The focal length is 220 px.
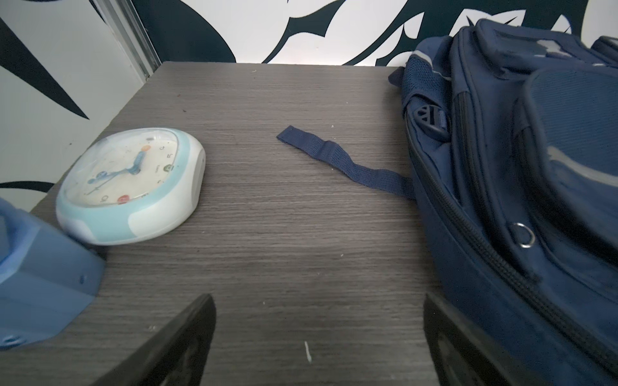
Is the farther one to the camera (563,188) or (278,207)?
(278,207)

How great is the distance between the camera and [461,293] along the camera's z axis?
12.6 centimetres

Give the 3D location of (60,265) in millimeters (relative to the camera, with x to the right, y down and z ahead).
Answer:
(-150, 44, 128)

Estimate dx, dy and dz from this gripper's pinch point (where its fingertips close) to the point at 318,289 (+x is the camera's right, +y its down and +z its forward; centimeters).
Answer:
(0.4, 1.8, 6.1)

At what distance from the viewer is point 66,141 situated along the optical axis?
27.2 centimetres

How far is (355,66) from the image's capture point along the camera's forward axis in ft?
1.24

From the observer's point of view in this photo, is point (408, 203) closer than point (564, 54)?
Yes

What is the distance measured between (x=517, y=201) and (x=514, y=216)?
0.01m

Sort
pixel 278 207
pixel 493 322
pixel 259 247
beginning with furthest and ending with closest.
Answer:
pixel 278 207, pixel 259 247, pixel 493 322

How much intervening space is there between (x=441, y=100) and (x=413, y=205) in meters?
0.11

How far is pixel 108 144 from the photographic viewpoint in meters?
0.19

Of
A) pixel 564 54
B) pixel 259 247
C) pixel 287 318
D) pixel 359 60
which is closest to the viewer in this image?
pixel 287 318

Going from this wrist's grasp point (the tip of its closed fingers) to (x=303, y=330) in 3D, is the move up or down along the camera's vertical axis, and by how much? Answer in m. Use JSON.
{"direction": "down", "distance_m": 0.036}

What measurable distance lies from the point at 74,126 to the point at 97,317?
0.27 m

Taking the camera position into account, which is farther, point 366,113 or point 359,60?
point 359,60

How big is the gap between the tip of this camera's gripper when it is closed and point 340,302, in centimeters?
6.4

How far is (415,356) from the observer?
0.13 meters

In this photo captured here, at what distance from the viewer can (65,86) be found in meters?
0.27

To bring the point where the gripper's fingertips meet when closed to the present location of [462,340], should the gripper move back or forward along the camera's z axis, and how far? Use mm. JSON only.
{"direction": "back", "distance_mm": 18}

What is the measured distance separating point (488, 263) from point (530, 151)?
74mm

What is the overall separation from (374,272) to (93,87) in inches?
16.86

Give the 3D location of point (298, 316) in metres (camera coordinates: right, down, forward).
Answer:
(-0.011, 0.081, 0.144)

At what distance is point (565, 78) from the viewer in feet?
0.55

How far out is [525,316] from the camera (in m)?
0.10

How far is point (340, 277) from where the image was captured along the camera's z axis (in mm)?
161

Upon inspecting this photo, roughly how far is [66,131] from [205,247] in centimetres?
27.0

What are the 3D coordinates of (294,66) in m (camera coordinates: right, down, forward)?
(-0.035, -0.195, 0.377)
